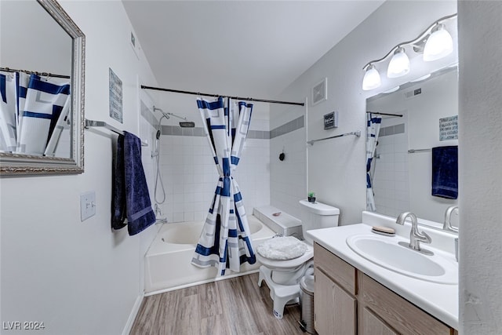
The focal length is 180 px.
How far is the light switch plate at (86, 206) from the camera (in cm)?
90.3
